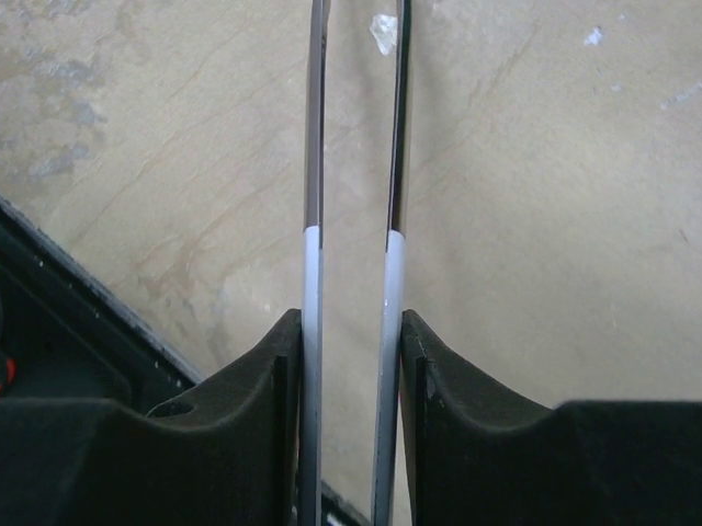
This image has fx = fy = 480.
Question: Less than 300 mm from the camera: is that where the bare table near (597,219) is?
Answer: Yes

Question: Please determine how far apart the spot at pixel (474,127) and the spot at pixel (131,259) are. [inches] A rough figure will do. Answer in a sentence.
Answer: distance from the spot at pixel (474,127) to the spot at pixel (131,259) is roughly 7 in

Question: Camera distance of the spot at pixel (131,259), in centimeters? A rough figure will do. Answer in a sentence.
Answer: From the viewpoint of this photo, the spot at pixel (131,259) is 23 cm away.

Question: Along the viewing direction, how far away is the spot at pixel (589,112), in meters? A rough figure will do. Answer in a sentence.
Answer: The distance from the camera to the spot at pixel (589,112) is 0.19 m.

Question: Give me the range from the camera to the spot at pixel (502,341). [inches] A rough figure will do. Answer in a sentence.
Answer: The distance from the camera to the spot at pixel (502,341) is 8 in.

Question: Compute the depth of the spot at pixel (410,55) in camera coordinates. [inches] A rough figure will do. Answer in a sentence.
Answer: Looking through the camera, the spot at pixel (410,55) is about 8 in away.

